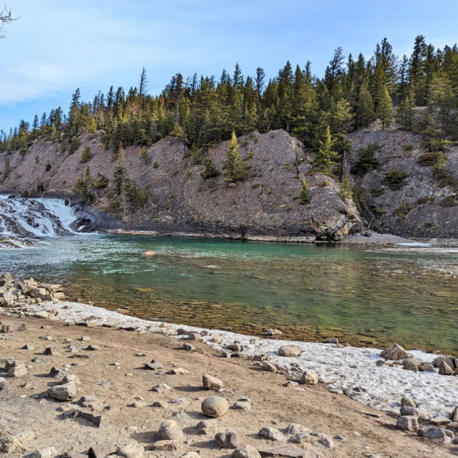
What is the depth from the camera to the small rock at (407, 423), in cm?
525.8
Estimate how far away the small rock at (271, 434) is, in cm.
454.7
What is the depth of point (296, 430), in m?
4.79
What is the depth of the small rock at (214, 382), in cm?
624.6
